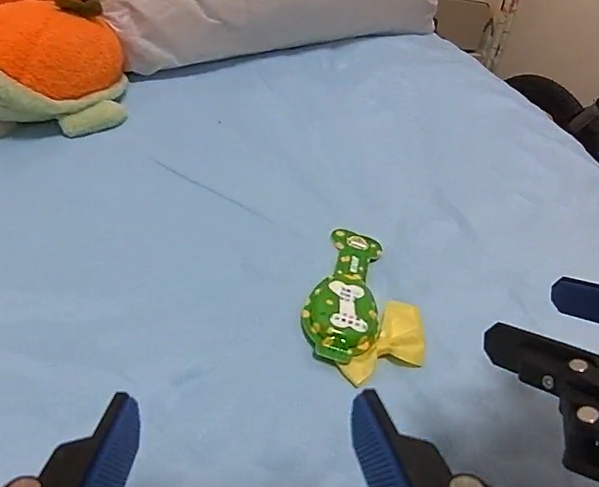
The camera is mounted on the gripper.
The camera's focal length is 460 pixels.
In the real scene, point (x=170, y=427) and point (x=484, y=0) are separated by 49.7 in, point to point.
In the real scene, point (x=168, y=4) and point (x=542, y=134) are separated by 17.4 in, point to point.
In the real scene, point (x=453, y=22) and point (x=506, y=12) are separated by 8.5 in, point to point.
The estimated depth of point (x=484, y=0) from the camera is 40.8 in.
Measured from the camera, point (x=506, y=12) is 42.0 in away.
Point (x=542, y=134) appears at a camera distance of 19.3 in.
